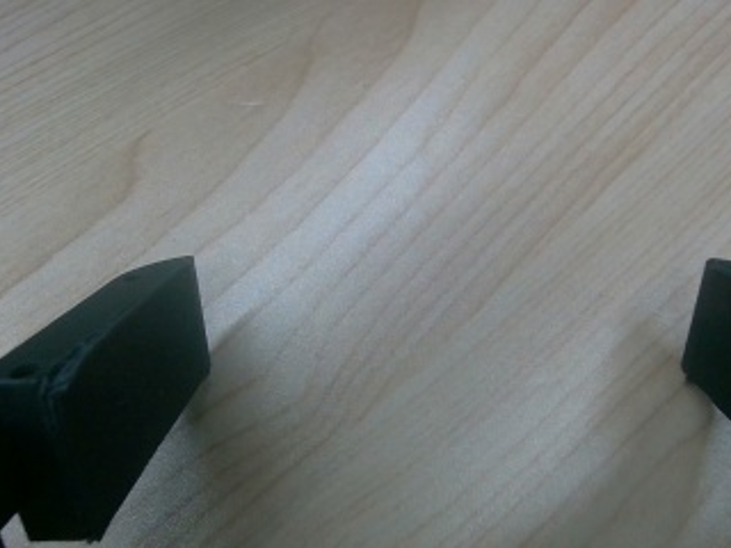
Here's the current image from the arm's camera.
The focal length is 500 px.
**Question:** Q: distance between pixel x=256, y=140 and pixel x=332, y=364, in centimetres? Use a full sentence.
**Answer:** Pixel x=332, y=364 lies at a distance from pixel x=256, y=140 of about 5.9 cm.

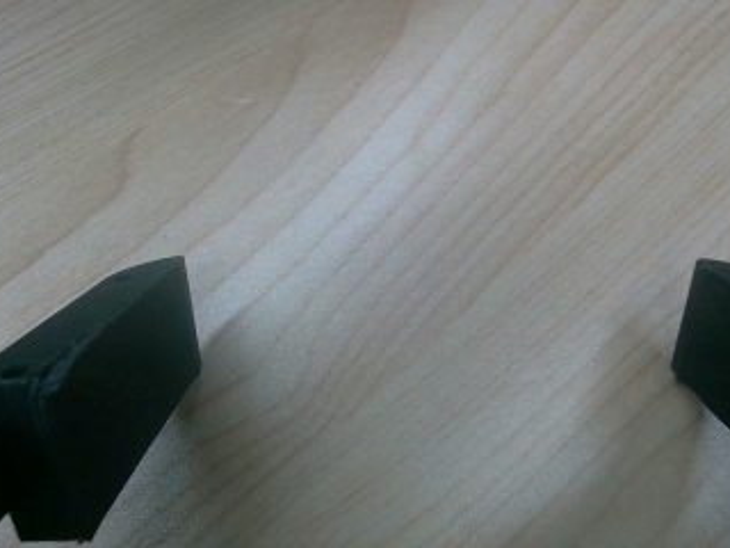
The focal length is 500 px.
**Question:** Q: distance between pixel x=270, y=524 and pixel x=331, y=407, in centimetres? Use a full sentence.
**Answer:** Pixel x=331, y=407 lies at a distance from pixel x=270, y=524 of about 2.2 cm.

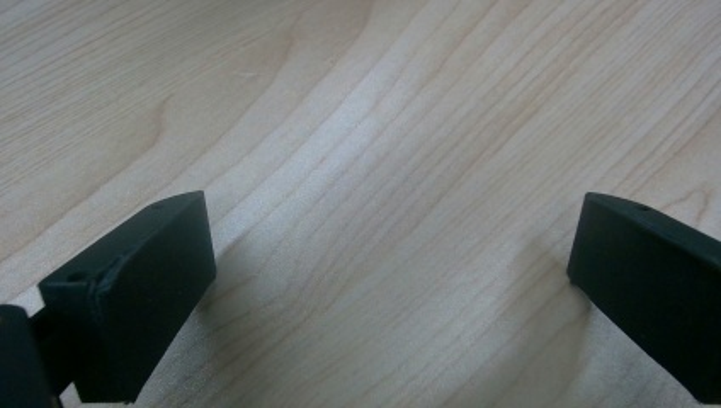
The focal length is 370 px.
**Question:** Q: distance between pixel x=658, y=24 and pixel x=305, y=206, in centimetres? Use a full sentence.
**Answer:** Pixel x=305, y=206 lies at a distance from pixel x=658, y=24 of about 14.7 cm.

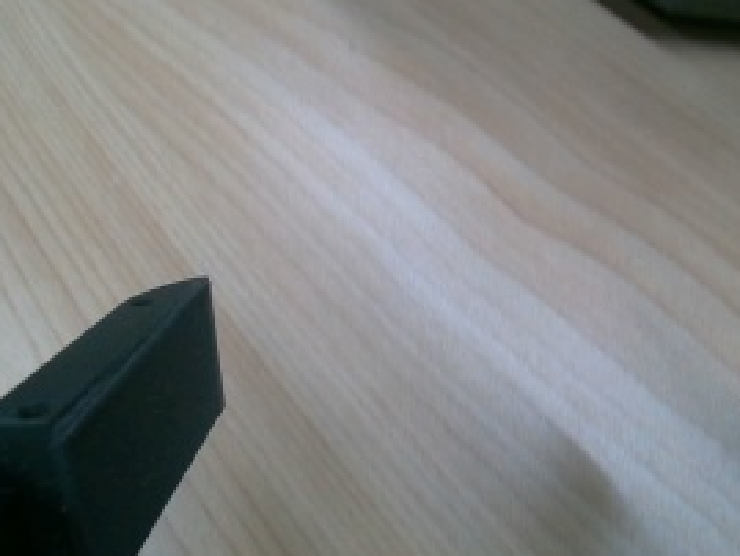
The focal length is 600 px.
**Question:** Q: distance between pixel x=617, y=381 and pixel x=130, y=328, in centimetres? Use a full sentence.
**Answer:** Pixel x=130, y=328 lies at a distance from pixel x=617, y=381 of about 11.7 cm.

